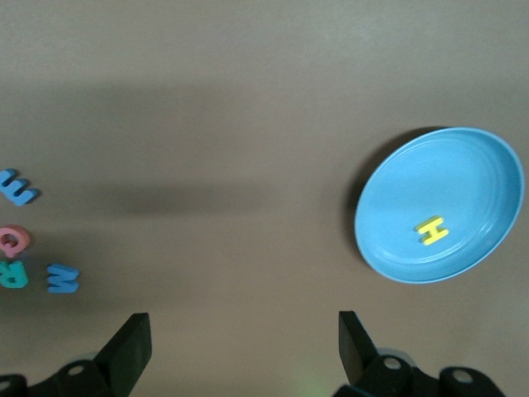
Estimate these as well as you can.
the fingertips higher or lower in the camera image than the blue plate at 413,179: Lower.
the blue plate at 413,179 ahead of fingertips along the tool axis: 8.2 in.
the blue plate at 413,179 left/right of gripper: Right.
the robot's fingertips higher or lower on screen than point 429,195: Lower.
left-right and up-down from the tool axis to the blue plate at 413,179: 7.2 in right; 2.3 in up.
